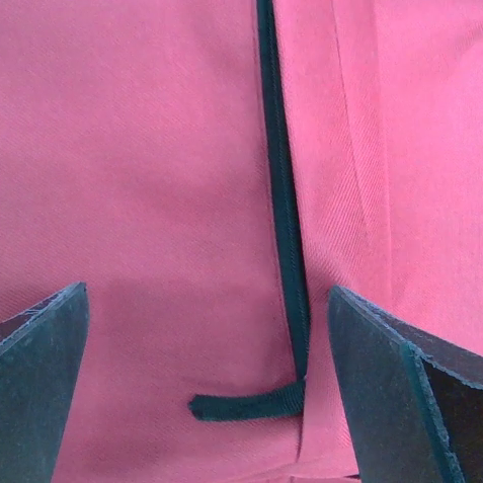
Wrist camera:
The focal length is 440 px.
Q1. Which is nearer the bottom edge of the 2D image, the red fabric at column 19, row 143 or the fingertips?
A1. The fingertips

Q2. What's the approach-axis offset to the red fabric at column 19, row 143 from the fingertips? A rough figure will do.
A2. Approx. 4 centimetres

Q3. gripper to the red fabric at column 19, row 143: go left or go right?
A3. Left

